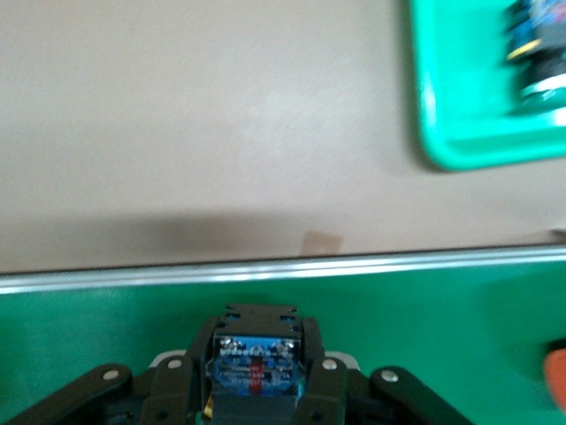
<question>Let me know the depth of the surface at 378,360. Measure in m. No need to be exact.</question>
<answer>0.20 meters</answer>
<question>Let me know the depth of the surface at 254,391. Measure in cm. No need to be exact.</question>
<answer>13 centimeters</answer>
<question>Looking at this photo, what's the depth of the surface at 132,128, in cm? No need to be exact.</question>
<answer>24 centimeters</answer>
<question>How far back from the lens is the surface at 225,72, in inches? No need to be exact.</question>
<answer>9 inches</answer>
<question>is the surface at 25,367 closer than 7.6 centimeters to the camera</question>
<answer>no</answer>
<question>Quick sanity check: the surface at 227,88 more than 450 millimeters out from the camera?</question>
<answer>no</answer>
